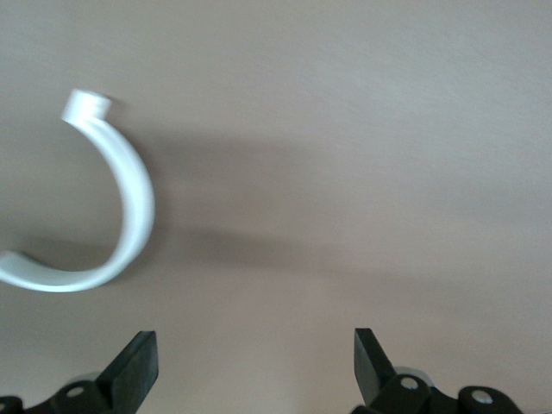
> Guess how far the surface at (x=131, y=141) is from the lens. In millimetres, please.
273 millimetres
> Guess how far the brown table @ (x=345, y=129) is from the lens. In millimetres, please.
265 millimetres
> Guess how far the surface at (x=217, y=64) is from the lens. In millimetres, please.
256 millimetres
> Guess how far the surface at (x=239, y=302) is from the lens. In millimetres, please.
311 millimetres
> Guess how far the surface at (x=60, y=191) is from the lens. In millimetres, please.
287 millimetres
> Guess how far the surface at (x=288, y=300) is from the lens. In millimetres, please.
308 millimetres
